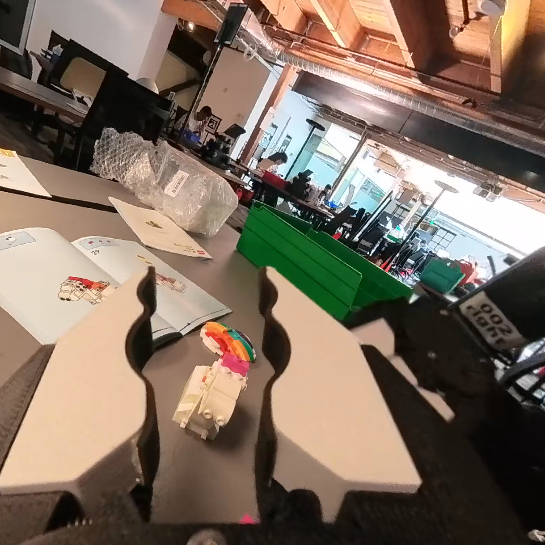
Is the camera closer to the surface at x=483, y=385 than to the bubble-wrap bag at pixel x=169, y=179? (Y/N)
Y
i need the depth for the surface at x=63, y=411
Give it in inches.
approx. 2.6 in
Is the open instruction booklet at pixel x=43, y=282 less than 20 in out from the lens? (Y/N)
Y
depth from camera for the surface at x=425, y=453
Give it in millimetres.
approx. 71 mm
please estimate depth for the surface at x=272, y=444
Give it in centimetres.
approx. 7.4 cm
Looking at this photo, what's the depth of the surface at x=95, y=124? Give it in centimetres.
approx. 193.8 cm
